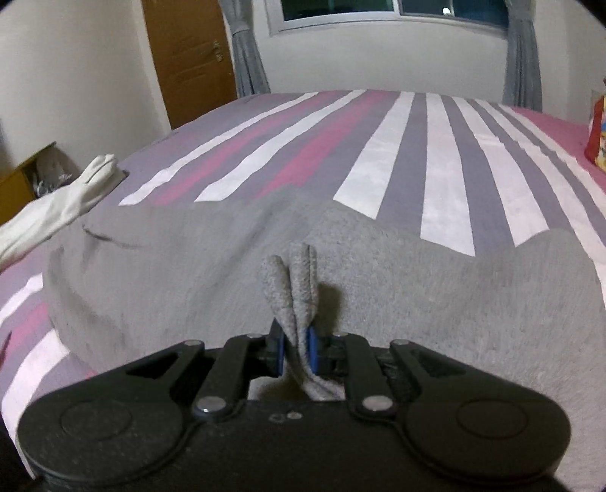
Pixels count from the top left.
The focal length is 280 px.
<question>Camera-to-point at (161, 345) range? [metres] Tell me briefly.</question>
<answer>It's 0.193 m away.</answer>
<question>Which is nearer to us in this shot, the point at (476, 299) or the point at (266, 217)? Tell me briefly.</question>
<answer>It's the point at (476, 299).</answer>
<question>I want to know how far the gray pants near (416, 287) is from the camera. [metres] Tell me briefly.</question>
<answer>0.204 m.</answer>
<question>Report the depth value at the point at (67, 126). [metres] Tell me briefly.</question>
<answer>About 1.413 m.</answer>
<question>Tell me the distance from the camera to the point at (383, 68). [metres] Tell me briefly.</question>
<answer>1.494 m.</answer>
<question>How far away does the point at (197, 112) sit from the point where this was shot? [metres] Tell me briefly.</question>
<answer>That's 2.128 m.</answer>
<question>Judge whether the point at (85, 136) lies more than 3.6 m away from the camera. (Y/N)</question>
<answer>N</answer>
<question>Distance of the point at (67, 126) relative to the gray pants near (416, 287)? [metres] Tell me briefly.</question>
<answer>Best guess: 2.357 m.</answer>
